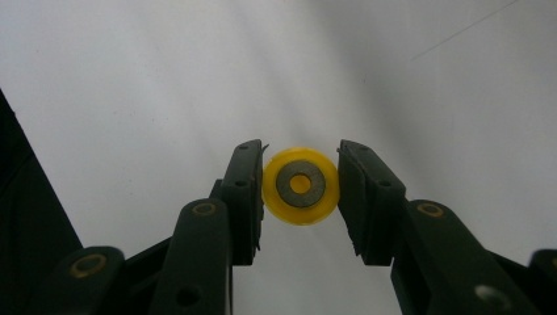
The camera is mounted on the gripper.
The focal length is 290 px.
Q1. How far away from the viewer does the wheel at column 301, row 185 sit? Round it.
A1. roughly 9 centimetres

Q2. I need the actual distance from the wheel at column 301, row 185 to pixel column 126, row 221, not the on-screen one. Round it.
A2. roughly 12 centimetres

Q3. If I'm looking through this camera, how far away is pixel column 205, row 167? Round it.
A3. roughly 16 centimetres

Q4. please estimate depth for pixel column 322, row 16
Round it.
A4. roughly 16 centimetres

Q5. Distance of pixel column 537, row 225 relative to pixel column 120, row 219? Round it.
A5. roughly 23 centimetres

